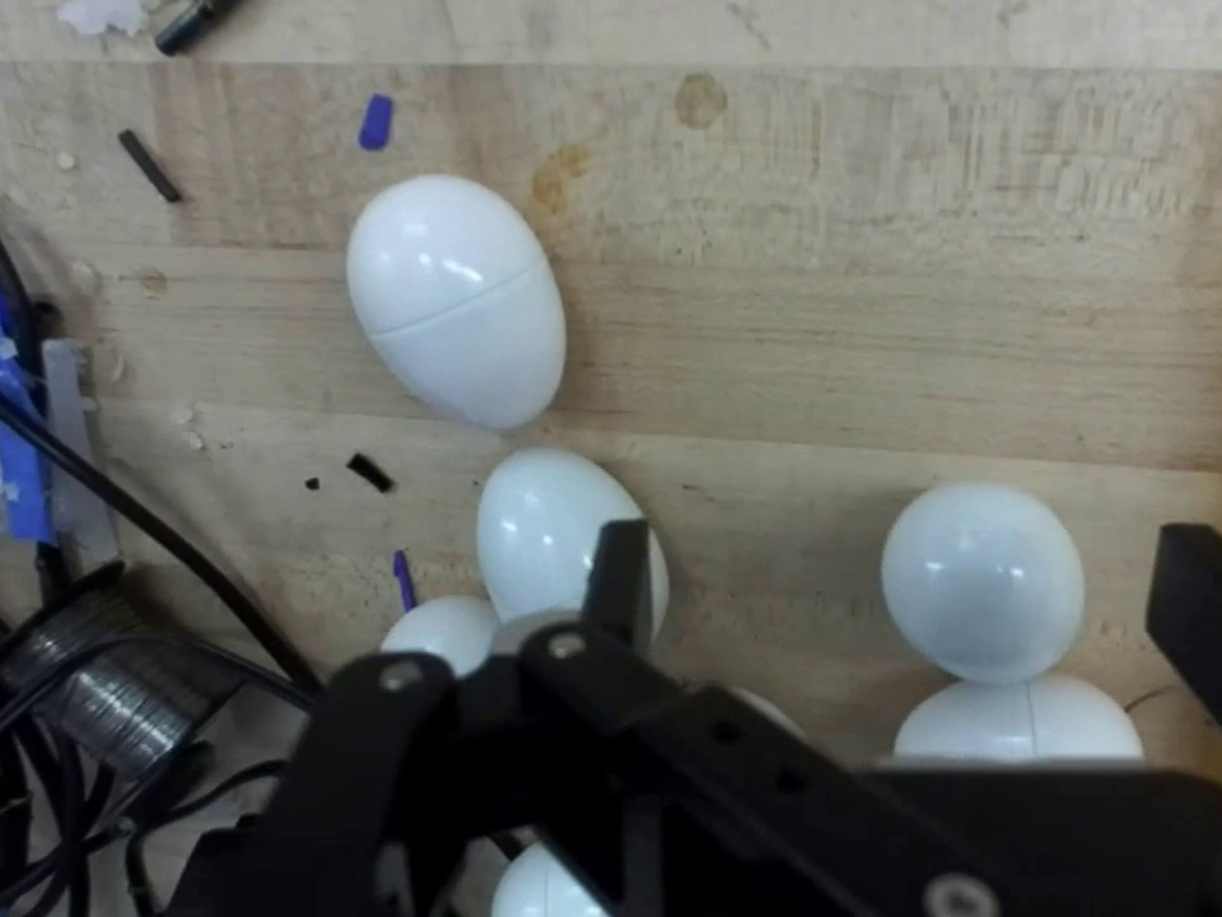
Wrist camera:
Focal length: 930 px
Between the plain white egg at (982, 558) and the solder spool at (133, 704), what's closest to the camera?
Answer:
the plain white egg
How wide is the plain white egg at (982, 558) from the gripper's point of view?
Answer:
1.8 in
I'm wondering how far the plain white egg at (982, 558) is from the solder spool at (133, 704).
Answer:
9.6 in
